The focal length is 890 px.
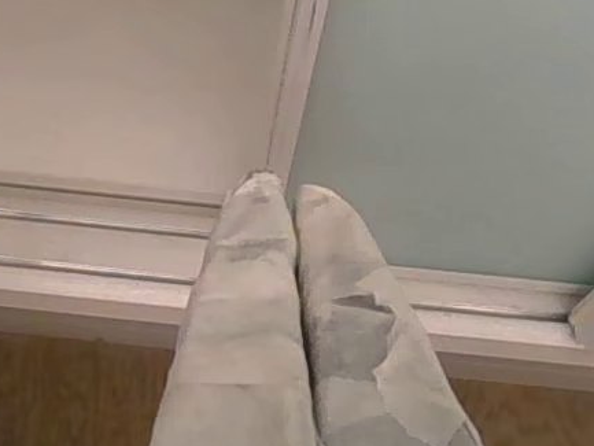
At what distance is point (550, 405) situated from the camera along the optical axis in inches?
32.07

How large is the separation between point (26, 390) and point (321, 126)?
310 millimetres

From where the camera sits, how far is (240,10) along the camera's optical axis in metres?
0.779

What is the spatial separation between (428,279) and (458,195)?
0.126 m

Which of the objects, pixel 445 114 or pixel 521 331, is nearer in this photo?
pixel 445 114

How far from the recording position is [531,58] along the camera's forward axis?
0.505m

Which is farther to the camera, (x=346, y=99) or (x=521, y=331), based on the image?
(x=521, y=331)

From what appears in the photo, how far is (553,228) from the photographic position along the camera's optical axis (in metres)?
0.682

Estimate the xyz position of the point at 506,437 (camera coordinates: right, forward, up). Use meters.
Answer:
(0.180, 0.791, -0.187)

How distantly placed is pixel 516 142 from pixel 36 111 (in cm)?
37.6

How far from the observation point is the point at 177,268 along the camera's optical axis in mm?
667

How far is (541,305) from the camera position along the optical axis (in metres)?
0.779

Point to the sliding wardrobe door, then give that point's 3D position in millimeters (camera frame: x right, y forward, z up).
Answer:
[530, 18], at (118, 474, 105)

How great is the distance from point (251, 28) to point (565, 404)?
1.428 feet

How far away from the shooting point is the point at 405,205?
25.92 inches

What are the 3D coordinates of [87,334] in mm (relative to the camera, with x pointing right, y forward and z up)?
(-168, 690, -88)

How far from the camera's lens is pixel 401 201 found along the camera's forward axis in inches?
25.59
